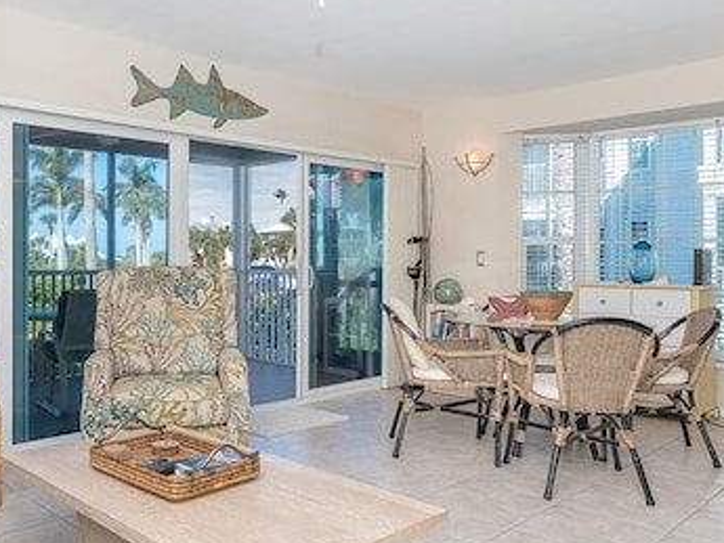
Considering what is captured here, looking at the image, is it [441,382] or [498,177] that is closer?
[441,382]

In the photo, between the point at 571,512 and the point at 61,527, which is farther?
the point at 571,512

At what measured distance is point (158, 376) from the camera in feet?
12.0

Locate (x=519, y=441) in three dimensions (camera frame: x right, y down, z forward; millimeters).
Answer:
(864, 966, 4109)

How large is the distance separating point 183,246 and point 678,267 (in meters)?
3.99

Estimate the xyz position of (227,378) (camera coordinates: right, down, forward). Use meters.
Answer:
(-0.69, 0.55, 3.46)

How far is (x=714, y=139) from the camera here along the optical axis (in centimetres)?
595

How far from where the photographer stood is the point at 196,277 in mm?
4054

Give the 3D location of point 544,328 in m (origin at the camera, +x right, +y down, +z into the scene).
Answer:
(1.03, 0.34, 4.29)

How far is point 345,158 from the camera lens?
5.96 metres

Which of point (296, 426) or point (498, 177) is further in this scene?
point (498, 177)

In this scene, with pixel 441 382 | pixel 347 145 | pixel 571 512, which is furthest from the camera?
pixel 347 145

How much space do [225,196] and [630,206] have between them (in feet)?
11.3

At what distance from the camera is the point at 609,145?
643 cm

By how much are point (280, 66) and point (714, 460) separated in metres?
3.68

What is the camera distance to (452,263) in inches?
259

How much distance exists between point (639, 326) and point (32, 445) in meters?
3.31

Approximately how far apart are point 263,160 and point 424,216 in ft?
6.32

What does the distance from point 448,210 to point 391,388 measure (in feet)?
5.61

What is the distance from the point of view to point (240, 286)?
5371 millimetres

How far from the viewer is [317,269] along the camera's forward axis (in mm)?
5823

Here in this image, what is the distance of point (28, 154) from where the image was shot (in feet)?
12.6

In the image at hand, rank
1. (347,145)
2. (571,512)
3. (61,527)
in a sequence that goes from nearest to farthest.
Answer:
(61,527)
(571,512)
(347,145)
